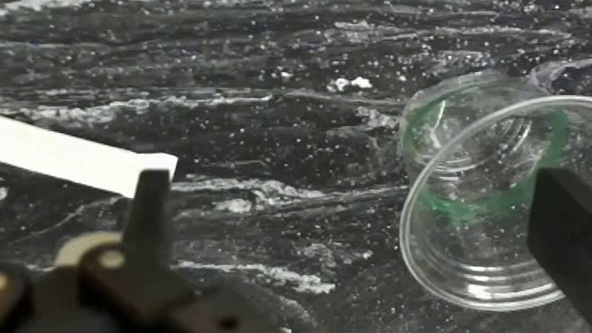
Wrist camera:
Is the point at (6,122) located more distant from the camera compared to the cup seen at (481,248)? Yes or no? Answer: no
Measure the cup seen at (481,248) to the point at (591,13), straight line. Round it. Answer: 0.14m
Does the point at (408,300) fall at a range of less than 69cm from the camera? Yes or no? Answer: yes
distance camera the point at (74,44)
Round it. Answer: 0.26m
